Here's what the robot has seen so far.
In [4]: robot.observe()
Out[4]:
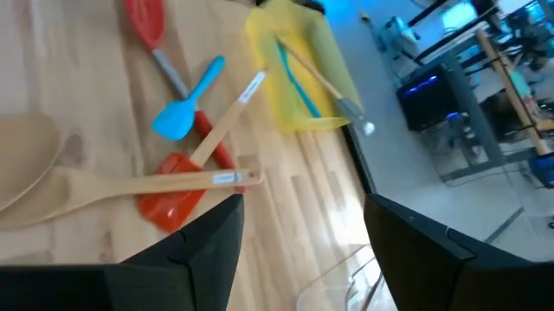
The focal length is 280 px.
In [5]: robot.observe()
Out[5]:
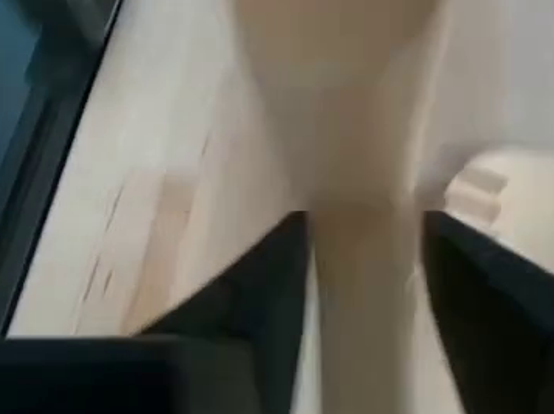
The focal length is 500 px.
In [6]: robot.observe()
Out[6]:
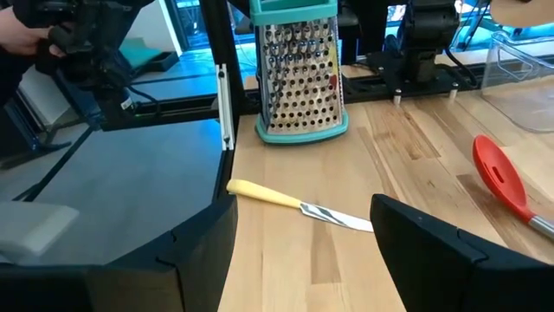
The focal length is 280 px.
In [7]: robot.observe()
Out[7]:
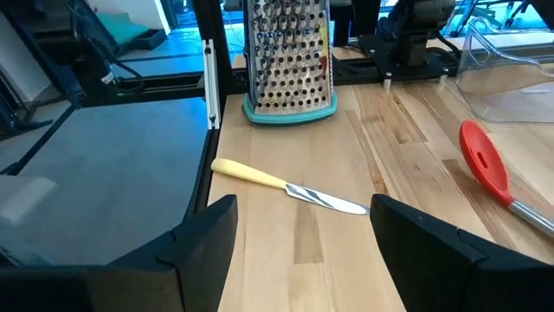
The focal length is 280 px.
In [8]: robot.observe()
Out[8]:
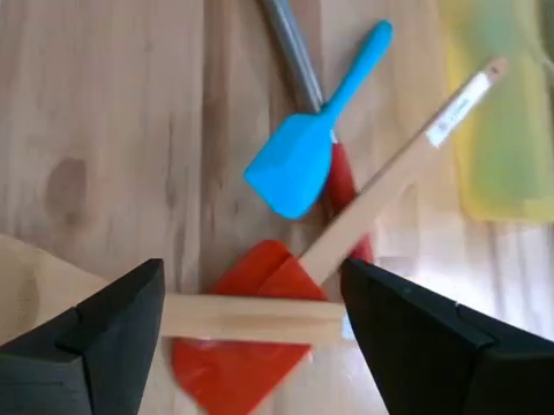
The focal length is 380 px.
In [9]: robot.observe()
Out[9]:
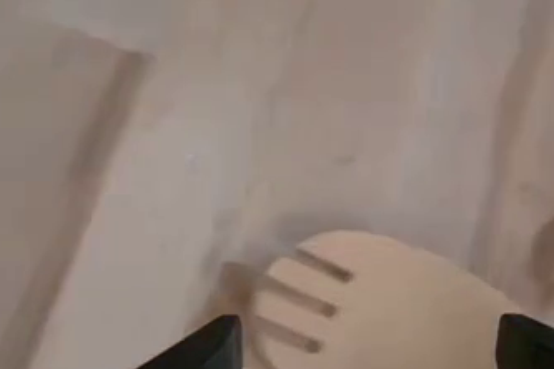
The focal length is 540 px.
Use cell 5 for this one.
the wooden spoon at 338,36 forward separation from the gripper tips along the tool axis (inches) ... 1.7
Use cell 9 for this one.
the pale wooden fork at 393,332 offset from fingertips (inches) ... 0.4 right, 1.5 down, 2.5 forward
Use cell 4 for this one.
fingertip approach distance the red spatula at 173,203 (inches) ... 7.6
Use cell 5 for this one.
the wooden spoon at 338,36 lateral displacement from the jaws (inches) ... 0.3 left
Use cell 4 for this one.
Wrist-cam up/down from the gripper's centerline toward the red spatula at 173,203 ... down
